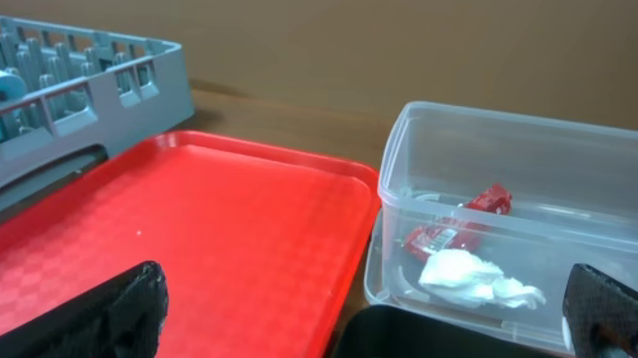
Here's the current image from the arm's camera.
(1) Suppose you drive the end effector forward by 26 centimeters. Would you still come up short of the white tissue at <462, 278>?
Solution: no
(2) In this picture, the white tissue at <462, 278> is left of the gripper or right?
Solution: right
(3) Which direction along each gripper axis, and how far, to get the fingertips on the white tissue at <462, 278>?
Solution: right: 6.8 centimeters; down: 14.8 centimeters; forward: 15.4 centimeters
